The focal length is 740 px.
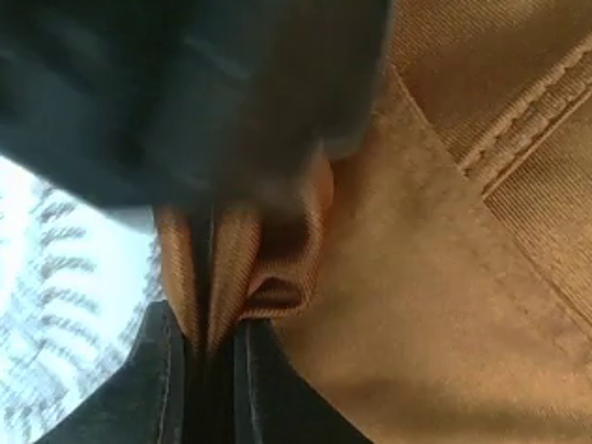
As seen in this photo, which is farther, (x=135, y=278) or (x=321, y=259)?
(x=135, y=278)

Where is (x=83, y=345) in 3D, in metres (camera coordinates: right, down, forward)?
(-0.050, 0.029, 0.168)

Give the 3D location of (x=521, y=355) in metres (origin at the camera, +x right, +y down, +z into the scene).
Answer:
(0.041, 0.024, 0.138)

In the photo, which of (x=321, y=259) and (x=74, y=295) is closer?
(x=321, y=259)

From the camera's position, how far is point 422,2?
5.21 inches

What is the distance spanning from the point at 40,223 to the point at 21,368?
0.04 metres

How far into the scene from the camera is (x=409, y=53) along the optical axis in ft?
0.44

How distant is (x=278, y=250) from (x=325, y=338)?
0.082ft

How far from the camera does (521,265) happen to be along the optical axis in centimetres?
13.6

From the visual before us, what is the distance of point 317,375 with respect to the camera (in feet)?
0.48

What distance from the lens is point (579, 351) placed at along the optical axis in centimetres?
13.5

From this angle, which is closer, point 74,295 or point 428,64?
point 428,64

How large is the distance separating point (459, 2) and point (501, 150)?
27 mm

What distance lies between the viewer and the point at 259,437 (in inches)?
3.21

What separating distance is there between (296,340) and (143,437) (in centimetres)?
6.9

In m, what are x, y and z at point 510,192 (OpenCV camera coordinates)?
(0.037, -0.005, 0.134)

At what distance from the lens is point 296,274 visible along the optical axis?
0.13 meters

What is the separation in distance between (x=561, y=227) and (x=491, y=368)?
29mm

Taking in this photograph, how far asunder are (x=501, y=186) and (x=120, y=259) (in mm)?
81

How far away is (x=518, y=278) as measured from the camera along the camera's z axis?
13.6cm

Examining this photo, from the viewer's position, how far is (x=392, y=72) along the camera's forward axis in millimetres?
133
